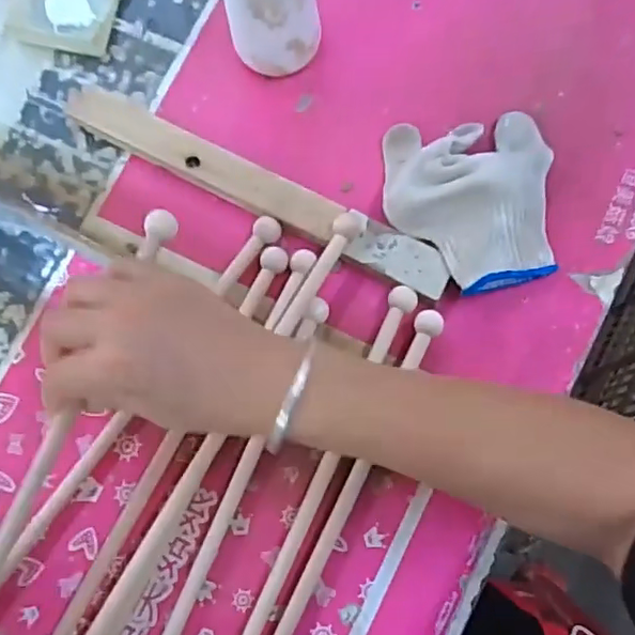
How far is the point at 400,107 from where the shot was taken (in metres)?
0.471

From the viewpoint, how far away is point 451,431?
1.056 feet

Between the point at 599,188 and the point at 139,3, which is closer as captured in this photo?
the point at 599,188

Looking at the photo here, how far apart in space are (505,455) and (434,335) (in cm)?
11.2

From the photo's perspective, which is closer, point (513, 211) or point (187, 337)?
point (187, 337)

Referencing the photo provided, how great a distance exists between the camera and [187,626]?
38.6 cm

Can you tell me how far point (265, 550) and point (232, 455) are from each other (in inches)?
2.57

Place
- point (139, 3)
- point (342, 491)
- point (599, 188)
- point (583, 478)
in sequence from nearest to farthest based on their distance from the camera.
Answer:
point (583, 478), point (342, 491), point (599, 188), point (139, 3)

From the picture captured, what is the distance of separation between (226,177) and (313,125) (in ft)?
0.257

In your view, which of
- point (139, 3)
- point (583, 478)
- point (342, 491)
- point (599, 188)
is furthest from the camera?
point (139, 3)

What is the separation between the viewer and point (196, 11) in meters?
0.497

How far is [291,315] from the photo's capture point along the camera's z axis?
16.40 inches

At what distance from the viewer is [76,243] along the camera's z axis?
457 mm

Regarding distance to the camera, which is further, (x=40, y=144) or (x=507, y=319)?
(x=40, y=144)

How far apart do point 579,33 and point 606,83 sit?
0.043 metres

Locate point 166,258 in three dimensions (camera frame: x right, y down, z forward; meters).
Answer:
(-0.098, -0.036, 0.419)

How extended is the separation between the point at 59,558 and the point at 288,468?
0.161m

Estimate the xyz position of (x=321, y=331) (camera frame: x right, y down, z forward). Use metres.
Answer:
(0.004, 0.012, 0.430)

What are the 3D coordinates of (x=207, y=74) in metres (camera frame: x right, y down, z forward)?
(-0.079, -0.175, 0.485)

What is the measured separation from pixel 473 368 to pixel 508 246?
0.084 meters

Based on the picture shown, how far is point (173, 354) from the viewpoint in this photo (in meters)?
0.317

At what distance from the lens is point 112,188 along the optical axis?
1.534ft

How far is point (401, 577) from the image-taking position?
38.8 centimetres
